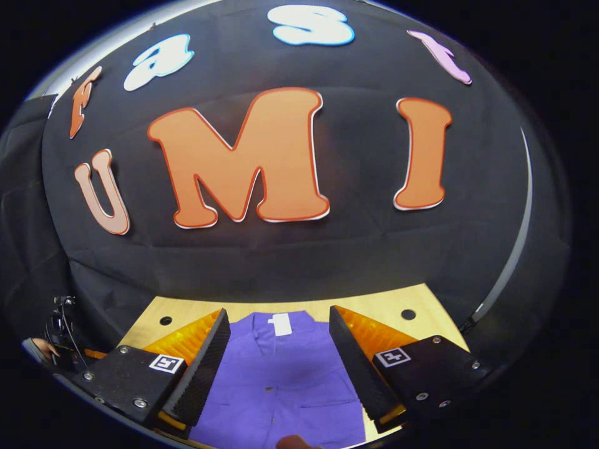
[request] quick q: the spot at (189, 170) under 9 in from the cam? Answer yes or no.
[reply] no
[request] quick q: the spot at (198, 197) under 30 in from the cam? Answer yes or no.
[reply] yes
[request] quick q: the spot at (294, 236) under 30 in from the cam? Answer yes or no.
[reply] yes
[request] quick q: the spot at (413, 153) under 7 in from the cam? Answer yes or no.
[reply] no
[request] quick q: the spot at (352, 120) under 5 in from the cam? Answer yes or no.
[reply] no
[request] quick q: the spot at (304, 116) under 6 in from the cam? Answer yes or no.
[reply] no
